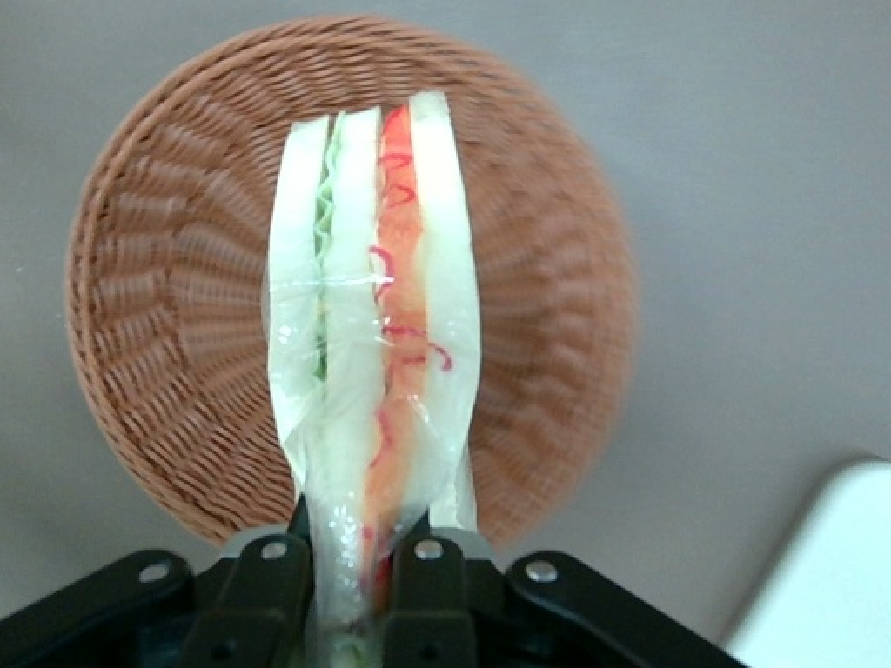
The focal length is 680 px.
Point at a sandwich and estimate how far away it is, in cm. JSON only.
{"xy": [376, 341], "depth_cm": 14.1}
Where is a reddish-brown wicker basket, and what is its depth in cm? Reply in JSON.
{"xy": [174, 256], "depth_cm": 39.0}
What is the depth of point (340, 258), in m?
0.15
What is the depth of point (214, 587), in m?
0.11
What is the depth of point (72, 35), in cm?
39.0
